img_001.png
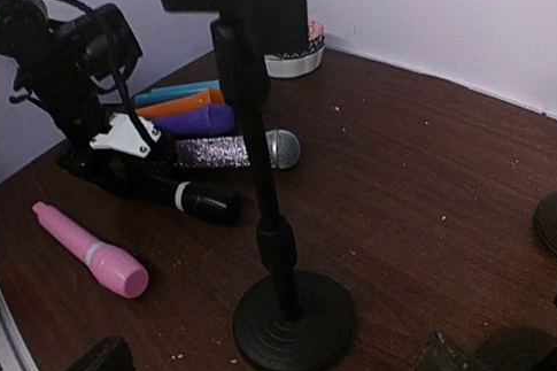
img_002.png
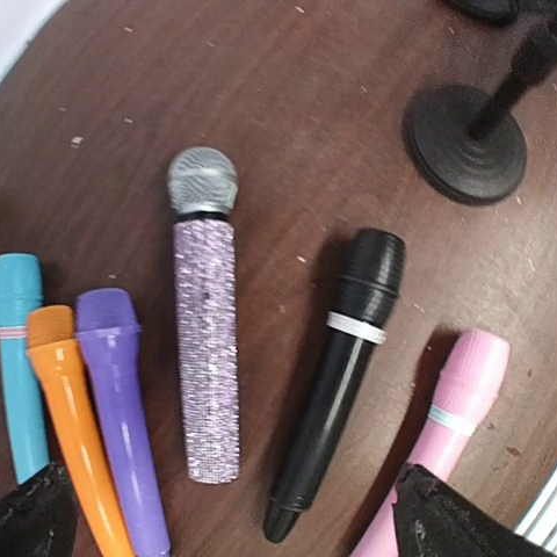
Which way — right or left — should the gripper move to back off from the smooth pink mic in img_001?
Right.
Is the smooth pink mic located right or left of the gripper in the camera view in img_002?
Right.
